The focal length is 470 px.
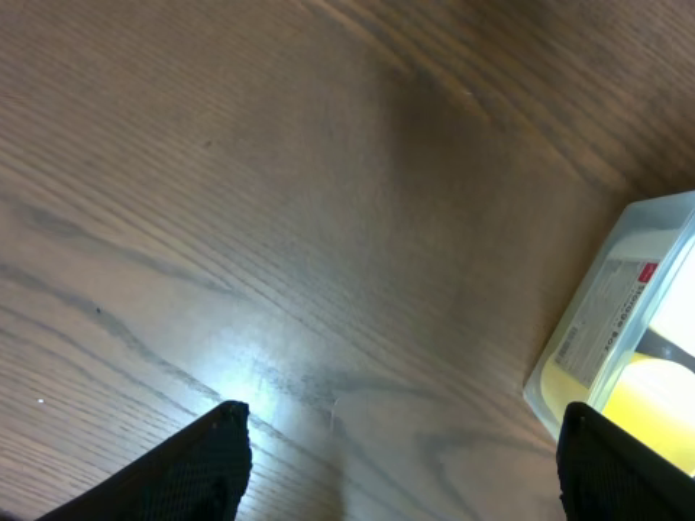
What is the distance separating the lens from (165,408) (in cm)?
32.2

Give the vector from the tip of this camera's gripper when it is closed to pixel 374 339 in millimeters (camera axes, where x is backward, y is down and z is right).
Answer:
(-224, 20, 10)

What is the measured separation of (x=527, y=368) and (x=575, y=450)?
10.13 inches

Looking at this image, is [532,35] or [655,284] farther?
[532,35]

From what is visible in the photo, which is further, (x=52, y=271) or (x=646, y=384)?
(x=52, y=271)

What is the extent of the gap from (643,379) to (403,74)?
0.233 meters

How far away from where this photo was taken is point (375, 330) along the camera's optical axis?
319mm

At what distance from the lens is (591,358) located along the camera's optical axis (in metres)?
0.250

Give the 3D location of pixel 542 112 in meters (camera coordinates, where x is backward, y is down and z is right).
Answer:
(-0.307, -0.101, 0.132)

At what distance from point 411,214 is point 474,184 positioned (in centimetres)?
4.7

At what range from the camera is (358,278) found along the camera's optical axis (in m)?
0.316

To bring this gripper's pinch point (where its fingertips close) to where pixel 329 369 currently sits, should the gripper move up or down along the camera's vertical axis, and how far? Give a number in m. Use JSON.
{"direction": "down", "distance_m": 0.040}

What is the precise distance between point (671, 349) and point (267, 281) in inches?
10.25

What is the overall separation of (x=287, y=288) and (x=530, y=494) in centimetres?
23.0

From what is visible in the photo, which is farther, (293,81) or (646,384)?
(293,81)

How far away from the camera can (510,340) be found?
0.319m

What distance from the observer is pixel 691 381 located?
0.761ft

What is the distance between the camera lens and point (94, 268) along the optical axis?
315mm

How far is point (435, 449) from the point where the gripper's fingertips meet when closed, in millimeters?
257

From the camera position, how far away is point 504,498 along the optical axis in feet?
1.079

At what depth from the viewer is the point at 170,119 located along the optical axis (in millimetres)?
307

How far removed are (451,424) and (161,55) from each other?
0.307 metres

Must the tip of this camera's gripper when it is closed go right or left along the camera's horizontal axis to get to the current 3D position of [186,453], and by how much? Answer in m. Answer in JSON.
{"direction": "left", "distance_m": 0.033}

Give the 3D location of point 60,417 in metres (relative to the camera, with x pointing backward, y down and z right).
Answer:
(-0.323, 0.102, -0.184)

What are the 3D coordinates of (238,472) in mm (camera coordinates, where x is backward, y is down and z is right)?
(-93, 41, -21)
